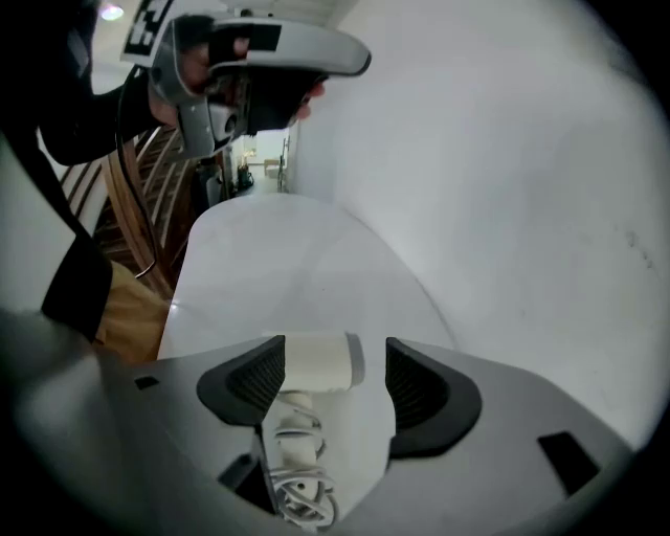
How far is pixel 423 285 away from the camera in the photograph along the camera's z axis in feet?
1.171

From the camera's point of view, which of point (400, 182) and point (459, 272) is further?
point (400, 182)

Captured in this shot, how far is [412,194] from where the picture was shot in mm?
350

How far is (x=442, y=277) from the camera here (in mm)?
307

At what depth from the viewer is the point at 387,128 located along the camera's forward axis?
37.5 centimetres

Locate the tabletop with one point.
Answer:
[282, 250]

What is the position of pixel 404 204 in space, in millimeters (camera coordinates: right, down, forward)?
(180, -163, 382)

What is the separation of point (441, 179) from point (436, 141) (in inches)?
3.49

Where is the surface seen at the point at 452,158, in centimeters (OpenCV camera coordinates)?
(22.9, -21.2, 23.3)

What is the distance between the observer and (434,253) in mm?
319

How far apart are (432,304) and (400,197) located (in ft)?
0.937

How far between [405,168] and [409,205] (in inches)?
4.04

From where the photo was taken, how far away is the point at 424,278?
1.161ft

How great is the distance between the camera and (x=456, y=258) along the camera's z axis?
0.270m

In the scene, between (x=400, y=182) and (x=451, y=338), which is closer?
(x=451, y=338)

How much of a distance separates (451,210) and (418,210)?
89 millimetres

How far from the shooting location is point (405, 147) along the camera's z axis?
0.336 metres
